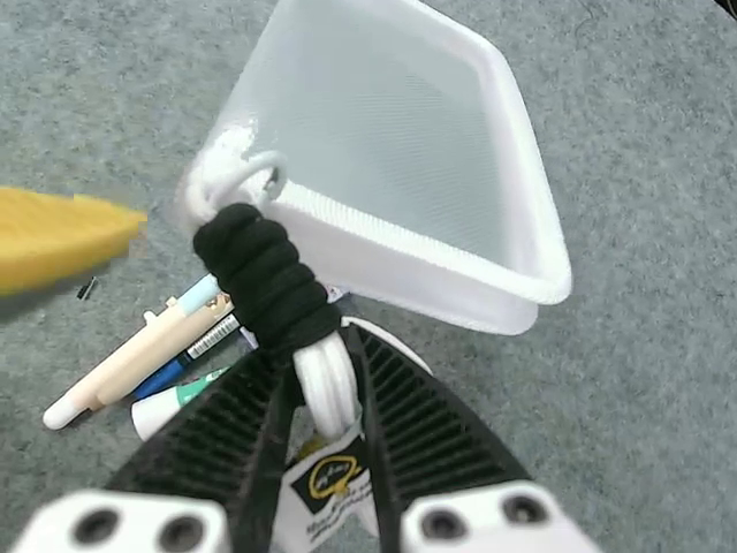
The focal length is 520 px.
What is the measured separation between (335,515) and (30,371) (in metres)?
0.199

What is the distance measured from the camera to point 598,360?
29.7cm

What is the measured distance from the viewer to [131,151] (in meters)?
0.270

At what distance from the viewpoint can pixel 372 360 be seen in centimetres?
11.0

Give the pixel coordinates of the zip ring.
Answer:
(263,175)

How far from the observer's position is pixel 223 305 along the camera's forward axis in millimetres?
258

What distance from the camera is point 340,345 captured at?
0.347 feet

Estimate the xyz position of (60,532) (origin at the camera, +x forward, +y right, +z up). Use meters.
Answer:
(0.067, -0.039, -0.034)

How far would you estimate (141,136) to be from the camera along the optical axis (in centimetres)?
27.2

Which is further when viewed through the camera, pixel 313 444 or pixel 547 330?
pixel 547 330

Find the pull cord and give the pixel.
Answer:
(259,271)

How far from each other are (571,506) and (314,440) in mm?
231

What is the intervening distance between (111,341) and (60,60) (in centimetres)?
14.8

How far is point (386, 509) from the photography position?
0.084m

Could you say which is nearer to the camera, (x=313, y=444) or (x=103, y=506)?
(x=103, y=506)

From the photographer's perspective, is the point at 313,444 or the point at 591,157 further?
the point at 591,157

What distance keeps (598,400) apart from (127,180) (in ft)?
0.919

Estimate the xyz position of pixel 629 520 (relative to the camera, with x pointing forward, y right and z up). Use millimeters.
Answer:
(288, 147, -137)

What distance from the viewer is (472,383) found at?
283 mm
